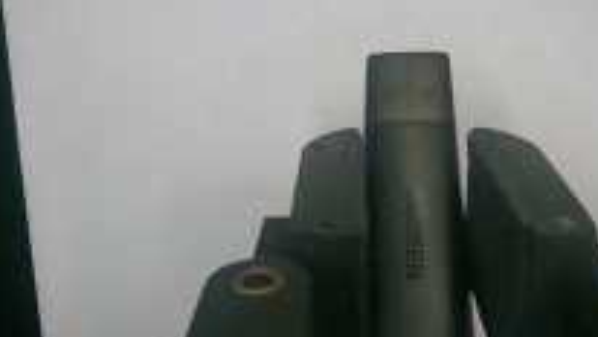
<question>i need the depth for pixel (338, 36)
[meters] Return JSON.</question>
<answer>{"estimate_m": 0.170}</answer>
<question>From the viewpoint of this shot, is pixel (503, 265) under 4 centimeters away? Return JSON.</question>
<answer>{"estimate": false}</answer>
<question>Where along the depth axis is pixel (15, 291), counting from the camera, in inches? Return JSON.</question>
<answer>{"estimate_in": 9.3}</answer>
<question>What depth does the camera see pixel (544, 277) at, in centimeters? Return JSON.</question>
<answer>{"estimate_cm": 7.6}</answer>
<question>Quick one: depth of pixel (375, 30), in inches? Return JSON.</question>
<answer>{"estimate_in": 6.6}</answer>
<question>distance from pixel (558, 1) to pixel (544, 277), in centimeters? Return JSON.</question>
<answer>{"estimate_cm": 10.9}</answer>
